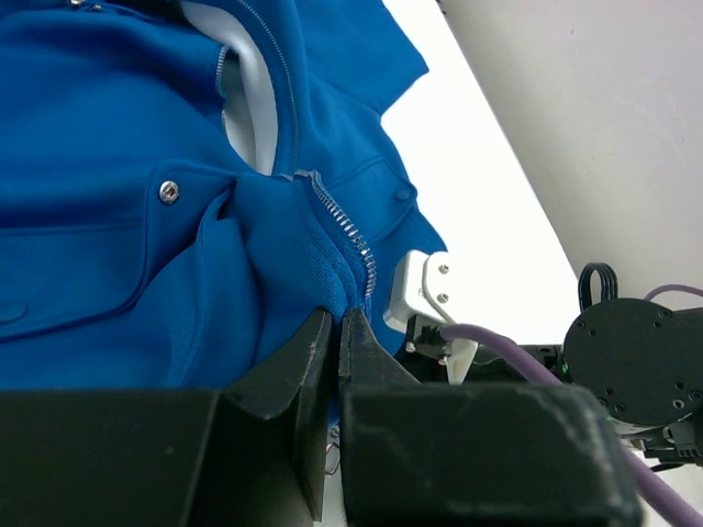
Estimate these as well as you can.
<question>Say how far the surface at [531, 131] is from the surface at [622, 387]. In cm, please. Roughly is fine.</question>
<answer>About 72 cm.</answer>
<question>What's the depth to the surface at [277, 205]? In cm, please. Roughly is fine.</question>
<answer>About 15 cm.</answer>
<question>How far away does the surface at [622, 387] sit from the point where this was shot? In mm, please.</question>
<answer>About 185 mm.</answer>
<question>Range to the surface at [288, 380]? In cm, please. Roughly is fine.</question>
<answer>About 8 cm.</answer>
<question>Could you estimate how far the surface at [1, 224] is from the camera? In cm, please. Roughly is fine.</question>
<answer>About 25 cm.</answer>
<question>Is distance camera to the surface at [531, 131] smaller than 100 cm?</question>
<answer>Yep.</answer>
